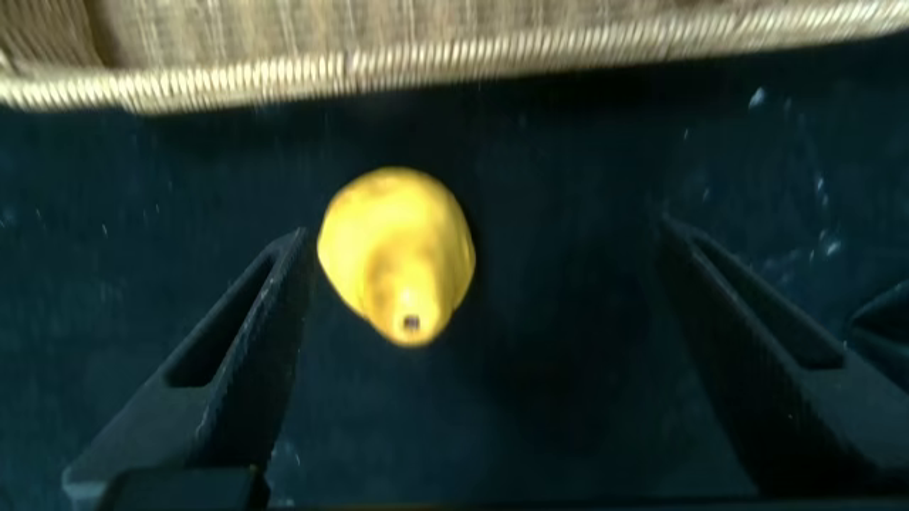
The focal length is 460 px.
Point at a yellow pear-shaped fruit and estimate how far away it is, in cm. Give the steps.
Pixel: (395, 246)
Opposite edges: (351, 307), (448, 191)
Apparent size = √((448 − 351)² + (307 − 191)²) = 151 px
Actual size ≈ 6.3 cm
Distance = focal length × actual size ÷ apparent size = 460 × 6.3 ÷ 151 = 19.2 cm
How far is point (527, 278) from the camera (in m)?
0.244
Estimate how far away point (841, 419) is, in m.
0.067
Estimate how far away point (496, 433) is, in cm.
26.9
